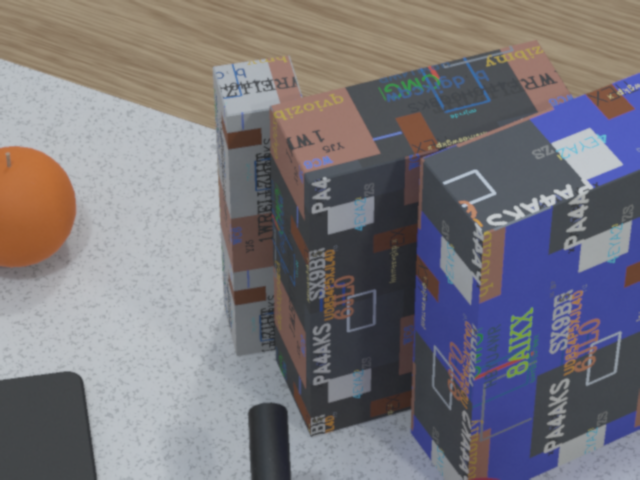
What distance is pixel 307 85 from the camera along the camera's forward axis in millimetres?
2589

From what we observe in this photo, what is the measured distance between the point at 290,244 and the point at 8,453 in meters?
0.207

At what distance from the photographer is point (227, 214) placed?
138.7cm

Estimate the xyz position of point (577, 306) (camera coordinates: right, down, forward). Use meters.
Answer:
(0.136, 0.035, 1.304)

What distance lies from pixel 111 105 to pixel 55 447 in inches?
11.49

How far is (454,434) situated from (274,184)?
0.554ft

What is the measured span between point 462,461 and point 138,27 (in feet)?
4.488

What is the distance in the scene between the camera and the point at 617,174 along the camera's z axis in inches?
49.17

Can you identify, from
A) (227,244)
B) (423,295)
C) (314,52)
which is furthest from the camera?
(314,52)

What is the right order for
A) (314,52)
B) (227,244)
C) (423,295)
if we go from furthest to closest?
(314,52)
(227,244)
(423,295)

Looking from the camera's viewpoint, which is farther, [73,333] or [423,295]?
[73,333]

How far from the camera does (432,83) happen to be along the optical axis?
1.318m

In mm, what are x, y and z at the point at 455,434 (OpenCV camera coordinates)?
(74, 106, 1354)

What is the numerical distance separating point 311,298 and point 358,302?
30 millimetres

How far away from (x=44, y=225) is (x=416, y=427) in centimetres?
25.5

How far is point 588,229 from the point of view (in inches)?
49.71

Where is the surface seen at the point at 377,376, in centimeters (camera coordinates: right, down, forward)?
(3.2, 7.7, 139.7)

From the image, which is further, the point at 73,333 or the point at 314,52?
the point at 314,52

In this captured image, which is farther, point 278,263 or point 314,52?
point 314,52

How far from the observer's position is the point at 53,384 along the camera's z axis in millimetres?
1434

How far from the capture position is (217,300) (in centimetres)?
149.0

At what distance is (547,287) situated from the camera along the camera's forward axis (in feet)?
4.194

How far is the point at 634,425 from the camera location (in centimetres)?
141.3
